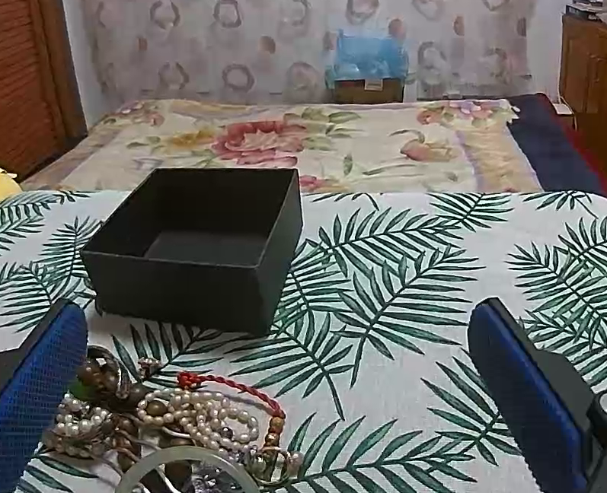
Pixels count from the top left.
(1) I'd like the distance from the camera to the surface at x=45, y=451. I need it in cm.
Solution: 22.4 centimeters
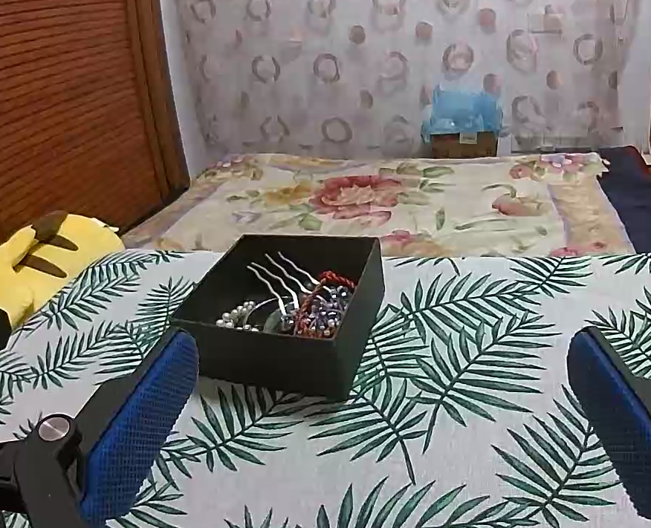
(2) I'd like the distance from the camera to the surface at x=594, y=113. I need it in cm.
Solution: 180.5 centimeters
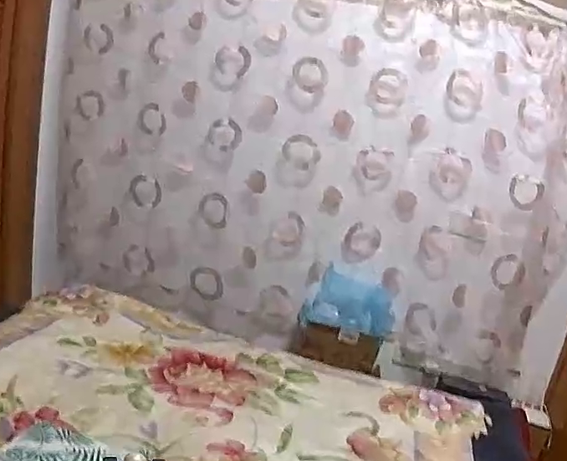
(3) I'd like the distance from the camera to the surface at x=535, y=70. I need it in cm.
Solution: 188.9 centimeters
